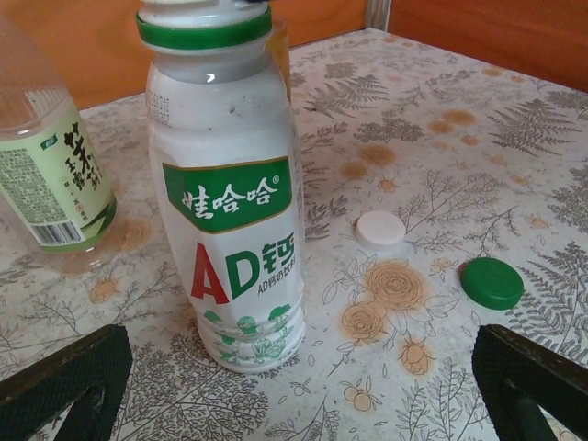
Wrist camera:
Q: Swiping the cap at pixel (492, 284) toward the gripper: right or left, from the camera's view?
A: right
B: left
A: B
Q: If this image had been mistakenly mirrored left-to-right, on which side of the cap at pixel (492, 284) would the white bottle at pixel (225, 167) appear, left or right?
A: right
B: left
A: A
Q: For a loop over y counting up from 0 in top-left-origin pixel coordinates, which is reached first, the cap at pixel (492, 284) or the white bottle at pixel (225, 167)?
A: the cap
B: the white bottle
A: B
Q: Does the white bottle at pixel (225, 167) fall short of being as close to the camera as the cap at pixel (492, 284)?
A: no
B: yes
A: A
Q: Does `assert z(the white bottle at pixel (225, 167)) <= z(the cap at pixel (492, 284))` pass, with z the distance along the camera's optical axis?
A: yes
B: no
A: A
